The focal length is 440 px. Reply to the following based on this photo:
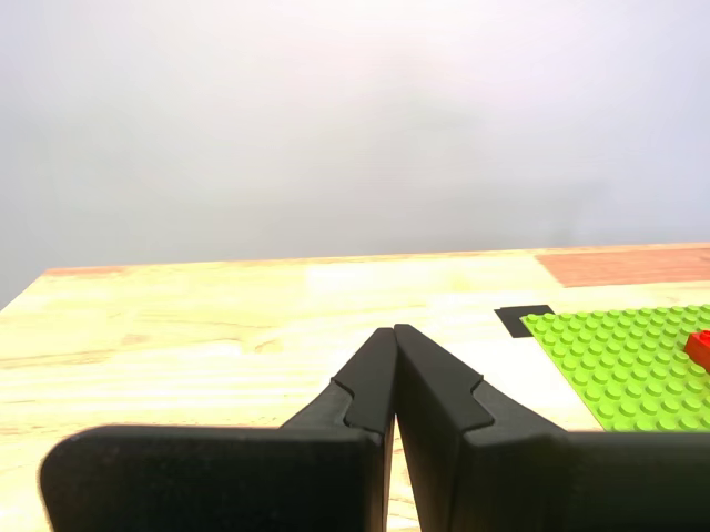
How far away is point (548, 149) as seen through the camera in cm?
102.1

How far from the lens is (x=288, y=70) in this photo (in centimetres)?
88.8

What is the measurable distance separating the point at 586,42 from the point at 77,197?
1157 mm

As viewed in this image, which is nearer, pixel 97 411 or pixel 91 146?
pixel 97 411

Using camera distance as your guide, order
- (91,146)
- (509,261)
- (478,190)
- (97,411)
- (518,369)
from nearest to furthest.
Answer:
(97,411)
(518,369)
(509,261)
(91,146)
(478,190)

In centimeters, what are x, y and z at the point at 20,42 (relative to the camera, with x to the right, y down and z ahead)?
(-62.7, -42.2, 82.0)

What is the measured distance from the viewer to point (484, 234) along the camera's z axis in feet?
3.639

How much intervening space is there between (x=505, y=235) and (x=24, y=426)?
3.432 ft

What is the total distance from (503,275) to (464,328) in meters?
0.116

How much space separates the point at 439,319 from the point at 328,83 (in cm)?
67.6

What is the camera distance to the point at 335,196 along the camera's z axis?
3.354 ft

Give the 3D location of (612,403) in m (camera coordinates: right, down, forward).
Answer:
(0.184, 0.098, 0.305)

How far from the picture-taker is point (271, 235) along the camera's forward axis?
3.438 ft

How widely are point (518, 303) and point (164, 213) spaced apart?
835 mm

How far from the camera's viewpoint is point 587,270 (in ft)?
1.591

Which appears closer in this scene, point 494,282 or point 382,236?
point 494,282

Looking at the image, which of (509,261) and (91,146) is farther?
(91,146)

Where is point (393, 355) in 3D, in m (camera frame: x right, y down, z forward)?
(0.008, 0.018, 0.086)

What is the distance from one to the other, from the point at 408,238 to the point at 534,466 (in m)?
1.062

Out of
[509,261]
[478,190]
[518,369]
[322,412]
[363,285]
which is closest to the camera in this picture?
[322,412]

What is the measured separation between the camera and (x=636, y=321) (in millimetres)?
392

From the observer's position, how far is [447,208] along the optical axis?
1.067 meters

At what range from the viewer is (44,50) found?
82.8 centimetres
